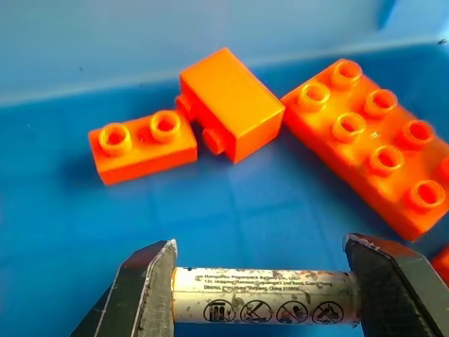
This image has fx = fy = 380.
**Give me the range from the camera to the battery seen at [266, 298]. [millimeters]**
The camera sees the battery seen at [266, 298] at a depth of 91 mm.

**Give me a length estimate for the battery seen at [266, 298]. [millimeters]**
End to end, the battery seen at [266, 298] spans about 46 mm.

**Looking at the battery seen at [266, 298], how wide is it? [millimeters]**
From the image, the width of the battery seen at [266, 298] is estimated at 13 mm.

